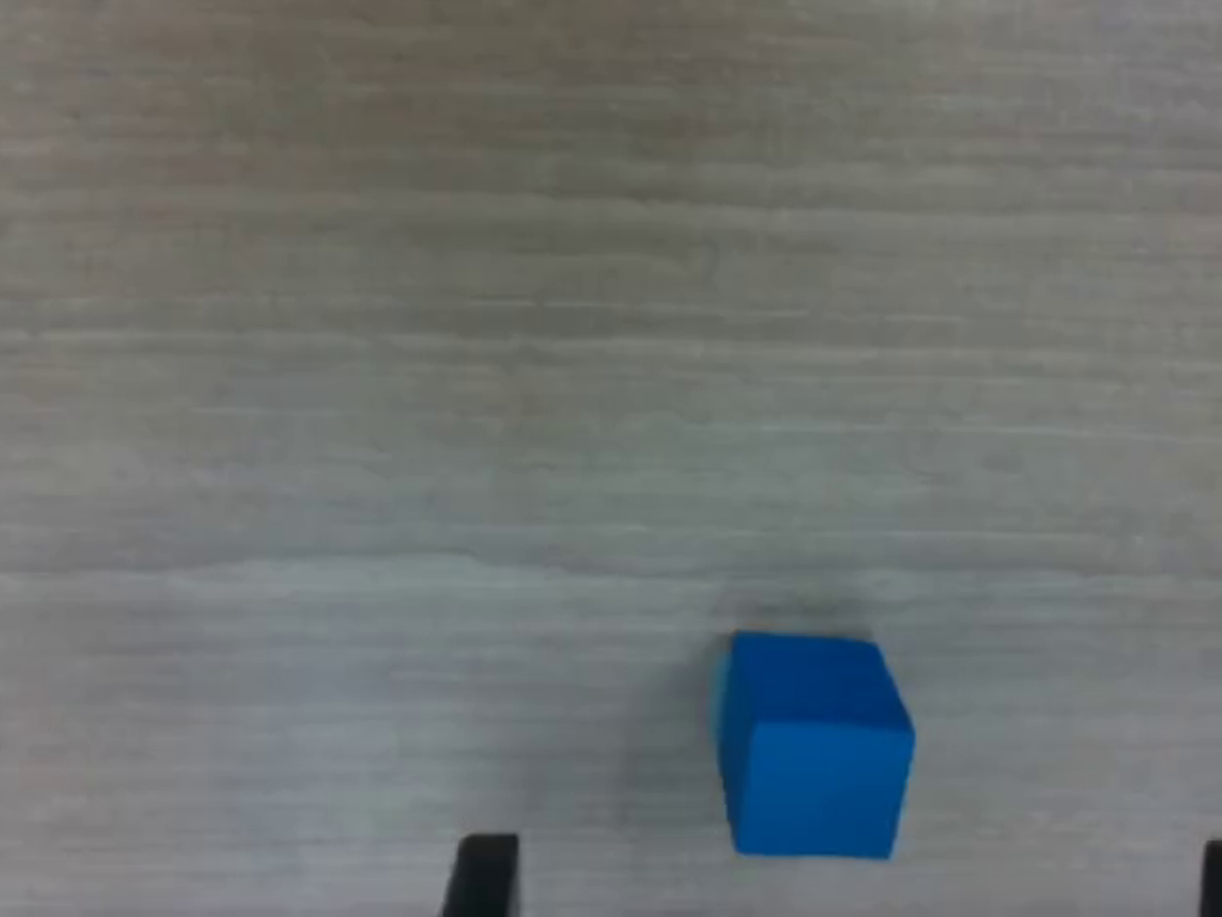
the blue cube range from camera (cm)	17.7
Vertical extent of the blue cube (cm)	2.6
